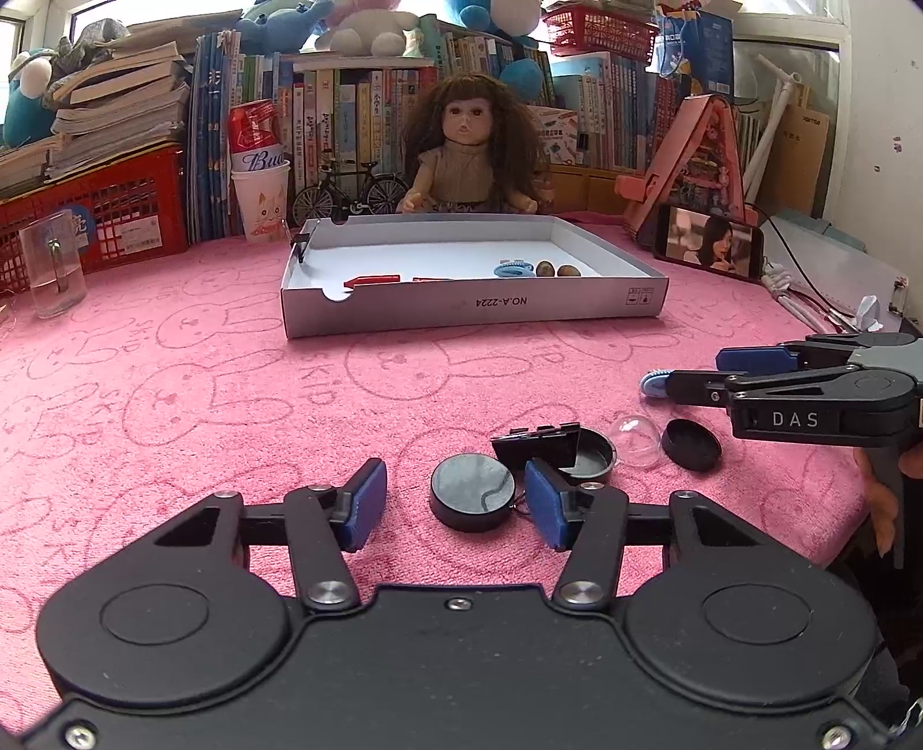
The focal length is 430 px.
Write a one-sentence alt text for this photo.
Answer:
A black gripper reaches towards small round items on a pink tabletop, with a shallow white box, a long-haired doll and rows of books behind.
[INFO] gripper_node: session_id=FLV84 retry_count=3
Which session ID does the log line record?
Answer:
FLV84
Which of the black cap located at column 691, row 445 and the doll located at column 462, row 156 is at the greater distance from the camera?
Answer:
the doll
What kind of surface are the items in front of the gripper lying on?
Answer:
They are lying on a table covered with a pink cloth that has cartoon outlines on it.
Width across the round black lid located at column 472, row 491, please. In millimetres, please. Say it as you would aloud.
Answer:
thirty-two millimetres
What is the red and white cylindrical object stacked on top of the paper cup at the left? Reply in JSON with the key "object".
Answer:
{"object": "drink can"}
